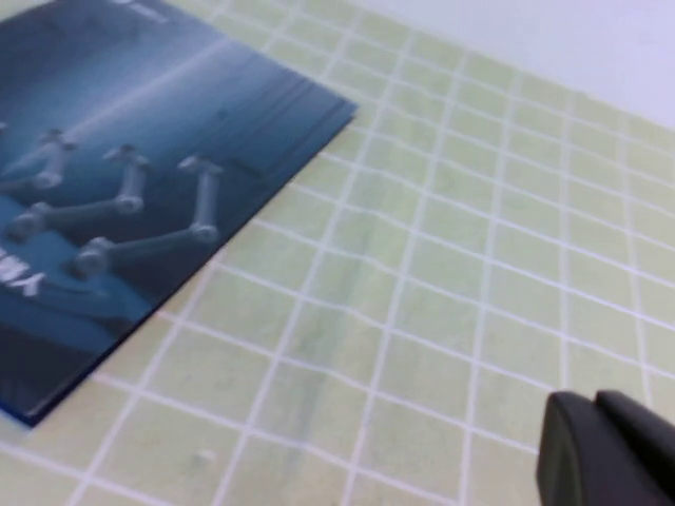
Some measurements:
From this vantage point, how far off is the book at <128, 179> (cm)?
33.9 centimeters
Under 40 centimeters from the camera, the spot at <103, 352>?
yep
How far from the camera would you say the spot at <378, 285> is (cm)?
34.4 centimeters
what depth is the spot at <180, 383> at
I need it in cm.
27.4 centimeters
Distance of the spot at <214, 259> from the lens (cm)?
32.5 centimeters
